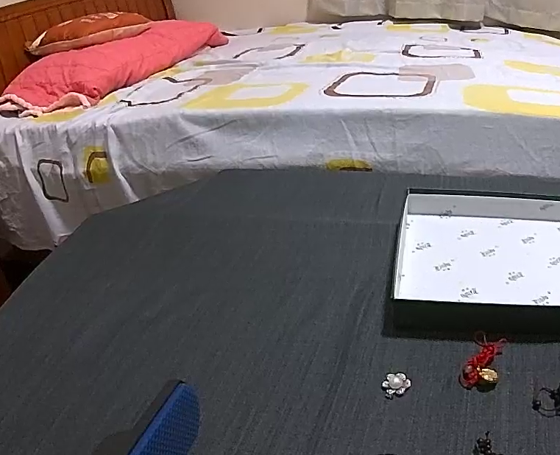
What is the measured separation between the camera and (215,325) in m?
0.426

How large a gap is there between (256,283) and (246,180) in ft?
0.940

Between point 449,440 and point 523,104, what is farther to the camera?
point 523,104

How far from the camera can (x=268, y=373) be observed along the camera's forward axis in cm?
36.3

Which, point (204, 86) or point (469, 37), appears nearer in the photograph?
point (204, 86)

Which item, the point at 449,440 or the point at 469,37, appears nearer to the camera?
the point at 449,440

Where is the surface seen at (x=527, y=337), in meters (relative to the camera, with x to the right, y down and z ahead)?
(0.213, 0.096, 0.342)

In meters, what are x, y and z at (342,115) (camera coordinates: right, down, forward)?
(0.102, -0.190, 0.748)

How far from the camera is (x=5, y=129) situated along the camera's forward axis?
1051mm

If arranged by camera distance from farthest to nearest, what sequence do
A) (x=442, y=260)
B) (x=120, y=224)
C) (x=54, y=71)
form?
(x=54, y=71) → (x=120, y=224) → (x=442, y=260)

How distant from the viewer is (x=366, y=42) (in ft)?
4.637

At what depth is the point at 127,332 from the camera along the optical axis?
435 mm

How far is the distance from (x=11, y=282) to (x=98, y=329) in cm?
115.0

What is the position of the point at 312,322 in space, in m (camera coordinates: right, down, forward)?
(0.029, 0.087, 0.409)

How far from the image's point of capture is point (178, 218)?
0.640 meters

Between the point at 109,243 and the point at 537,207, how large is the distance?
22.36 inches

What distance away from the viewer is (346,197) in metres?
0.632

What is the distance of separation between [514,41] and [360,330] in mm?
1518

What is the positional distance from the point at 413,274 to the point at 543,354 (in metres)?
0.158

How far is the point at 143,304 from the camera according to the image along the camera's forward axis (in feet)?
1.546

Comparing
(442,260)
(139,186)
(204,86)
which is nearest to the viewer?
(442,260)

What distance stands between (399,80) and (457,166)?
1.023 ft

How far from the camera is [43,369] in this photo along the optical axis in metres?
0.401
